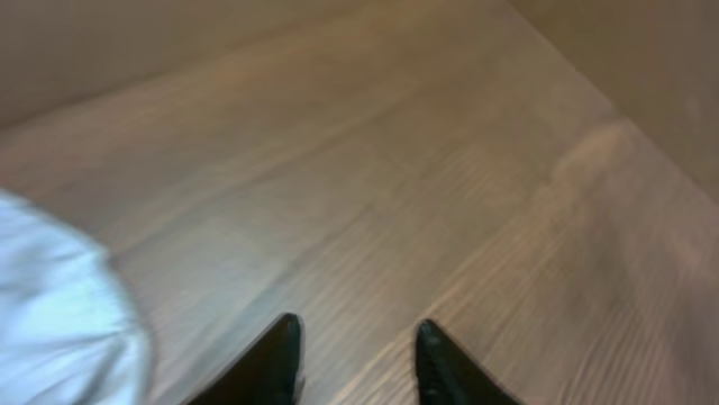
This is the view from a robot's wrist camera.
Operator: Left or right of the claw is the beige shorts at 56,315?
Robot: left
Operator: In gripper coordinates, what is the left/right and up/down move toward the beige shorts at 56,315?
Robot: 9.4 inches to the left, 5.2 inches down
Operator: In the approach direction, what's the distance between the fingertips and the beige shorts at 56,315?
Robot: 5.7 inches
